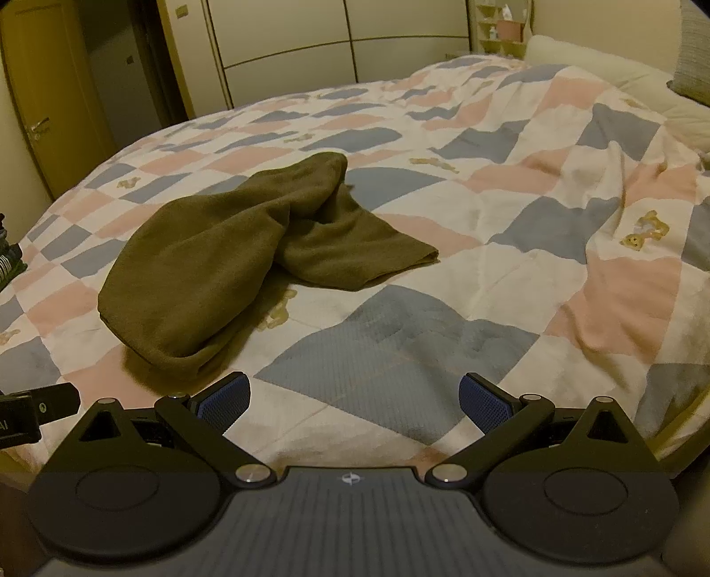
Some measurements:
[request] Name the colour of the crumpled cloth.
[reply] The crumpled cloth is olive brown-green.
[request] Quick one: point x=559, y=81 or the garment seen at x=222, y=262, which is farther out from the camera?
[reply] point x=559, y=81
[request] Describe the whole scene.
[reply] A bed in a bedroom is covered with bedding patterned in white, pink and grey-blue, and a crumpled olive cloth lies on top. Behind it are pale cupboard doors, with a yellowish door at the left and a small set of shelves at the right. The dark jaws of a gripper reach in from the bottom edge.
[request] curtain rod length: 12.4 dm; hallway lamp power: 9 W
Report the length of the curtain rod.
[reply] The curtain rod is 12.4 dm long.
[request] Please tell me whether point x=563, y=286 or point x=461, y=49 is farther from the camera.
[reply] point x=461, y=49
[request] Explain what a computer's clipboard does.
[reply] It temporarily holds copied or cut data so that it can be pasted elsewhere.
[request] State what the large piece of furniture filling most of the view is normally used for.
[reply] It is a bed, which is normally used for sleeping or resting.
